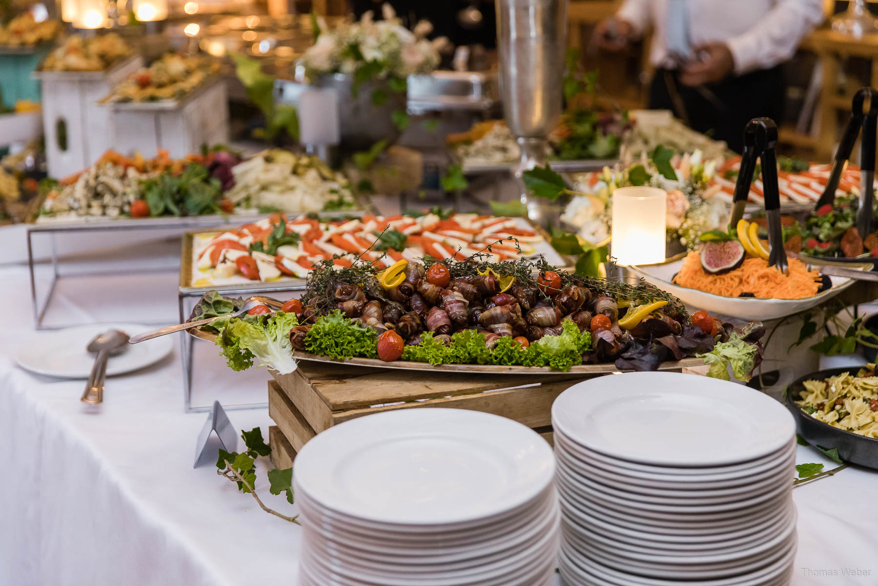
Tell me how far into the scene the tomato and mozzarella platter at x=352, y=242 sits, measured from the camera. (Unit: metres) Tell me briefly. Roughly 1.98 m from the viewpoint.
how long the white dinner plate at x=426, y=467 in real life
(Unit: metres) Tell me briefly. 0.25 m.
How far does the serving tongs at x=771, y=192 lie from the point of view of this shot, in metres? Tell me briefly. Approximately 1.72 m.
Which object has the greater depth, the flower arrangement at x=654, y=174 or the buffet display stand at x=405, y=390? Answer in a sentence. I think the flower arrangement.
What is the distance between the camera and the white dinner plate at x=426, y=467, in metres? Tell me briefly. Somewhere near 1.30 m.
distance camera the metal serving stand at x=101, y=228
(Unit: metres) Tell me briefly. Roughly 2.05 m.
